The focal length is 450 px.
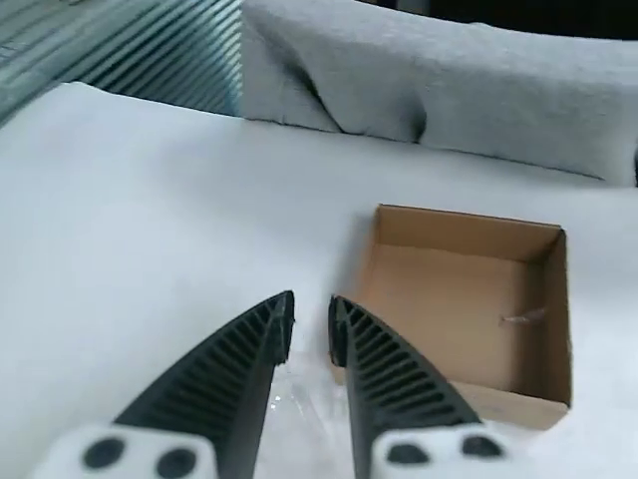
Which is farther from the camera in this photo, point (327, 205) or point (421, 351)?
point (327, 205)

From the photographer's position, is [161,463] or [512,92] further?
[512,92]

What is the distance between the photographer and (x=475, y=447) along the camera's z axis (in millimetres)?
76

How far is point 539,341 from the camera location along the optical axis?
0.351 metres

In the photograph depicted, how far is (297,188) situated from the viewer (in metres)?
0.486

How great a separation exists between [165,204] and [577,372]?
1.382 ft

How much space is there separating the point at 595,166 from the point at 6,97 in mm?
735

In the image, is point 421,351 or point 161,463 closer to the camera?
point 161,463

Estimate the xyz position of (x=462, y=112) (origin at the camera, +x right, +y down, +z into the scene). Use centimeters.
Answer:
(12.9, -12.4, 43.8)

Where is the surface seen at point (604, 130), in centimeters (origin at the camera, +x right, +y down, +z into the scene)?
(24.4, -9.7, 40.0)

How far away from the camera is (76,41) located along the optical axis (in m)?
0.689

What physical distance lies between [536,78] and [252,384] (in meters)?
0.391

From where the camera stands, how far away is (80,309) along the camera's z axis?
1.395 feet

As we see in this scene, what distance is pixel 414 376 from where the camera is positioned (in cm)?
9.6

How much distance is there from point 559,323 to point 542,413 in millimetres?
71

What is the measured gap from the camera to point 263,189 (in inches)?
19.35

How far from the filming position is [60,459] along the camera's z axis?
6.8cm
